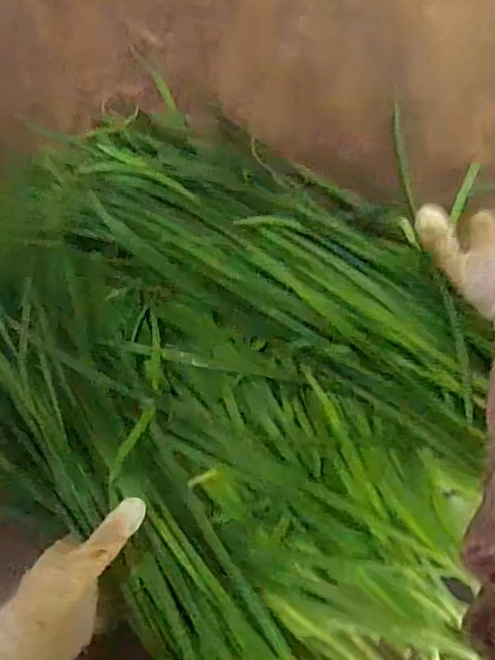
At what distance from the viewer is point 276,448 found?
1.478ft

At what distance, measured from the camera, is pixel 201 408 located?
18.14 inches

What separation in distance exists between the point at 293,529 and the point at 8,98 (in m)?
0.601

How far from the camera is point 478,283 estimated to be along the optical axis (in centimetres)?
43.8

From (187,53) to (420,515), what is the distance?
1.956ft

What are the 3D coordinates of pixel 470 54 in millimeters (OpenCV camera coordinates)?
(270, -342, 716)

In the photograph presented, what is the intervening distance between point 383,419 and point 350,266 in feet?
0.407

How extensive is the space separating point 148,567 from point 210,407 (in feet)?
0.422

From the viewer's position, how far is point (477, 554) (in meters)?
0.294

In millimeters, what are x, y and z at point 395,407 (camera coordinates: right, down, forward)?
(104, 55, 432)

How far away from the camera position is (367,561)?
17.06 inches

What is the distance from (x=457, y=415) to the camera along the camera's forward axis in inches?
16.50

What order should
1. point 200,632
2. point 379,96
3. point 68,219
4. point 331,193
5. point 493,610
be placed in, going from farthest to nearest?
1. point 379,96
2. point 331,193
3. point 68,219
4. point 200,632
5. point 493,610

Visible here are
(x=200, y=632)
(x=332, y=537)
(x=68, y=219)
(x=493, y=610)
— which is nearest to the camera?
(x=493, y=610)

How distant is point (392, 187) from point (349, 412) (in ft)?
1.039

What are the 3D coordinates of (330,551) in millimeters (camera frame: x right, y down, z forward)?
(58, 163, 437)

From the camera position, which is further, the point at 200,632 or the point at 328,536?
the point at 328,536

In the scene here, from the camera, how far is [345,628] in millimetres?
431

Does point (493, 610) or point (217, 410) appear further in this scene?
point (217, 410)

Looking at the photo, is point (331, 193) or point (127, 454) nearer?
point (127, 454)

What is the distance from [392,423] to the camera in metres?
0.433

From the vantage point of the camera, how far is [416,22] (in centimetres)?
72.3

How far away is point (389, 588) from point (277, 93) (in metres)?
0.534
